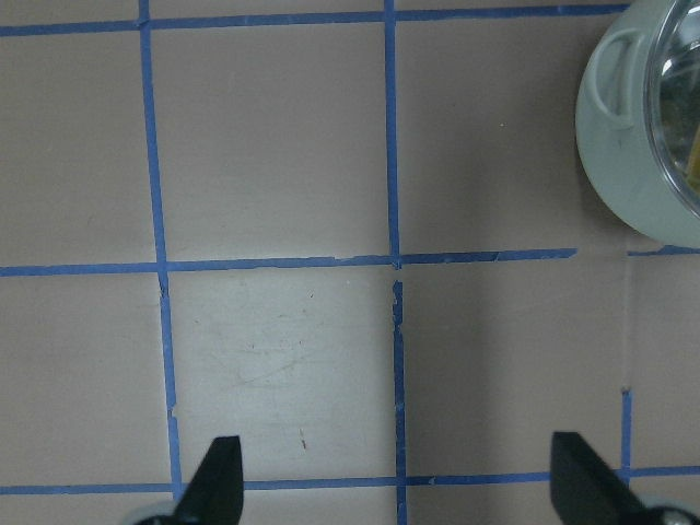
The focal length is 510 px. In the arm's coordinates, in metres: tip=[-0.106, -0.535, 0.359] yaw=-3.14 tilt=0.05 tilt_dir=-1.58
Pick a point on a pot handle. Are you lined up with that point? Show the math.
Pot handle: pixel (620, 120)
Spot straight below the gripper: (367, 299)
Error right in the image ≈ 0.193 m
Error up in the image ≈ 0.150 m
Image right, in the arm's axes = (cos(yaw), sin(yaw)) = (cos(-3.14), sin(-3.14)) = (-1.000, -0.002)
Image up, in the arm's axes = (-sin(yaw), cos(yaw)) = (0.002, -1.000)
Move = error right × image right + error up × image up = 0.193 × (-1.000, -0.002) + 0.150 × (0.002, -1.000) = (-0.193, -0.150) m
Goal = tip + move = (-0.106, -0.535) + (-0.193, -0.150) = (-0.299, -0.685) m
Distance to move = √((-0.193)² + (-0.150)²) = 0.244 m
Lined up (within 0.02 m)? 0.244 ≥ 0.02, so no
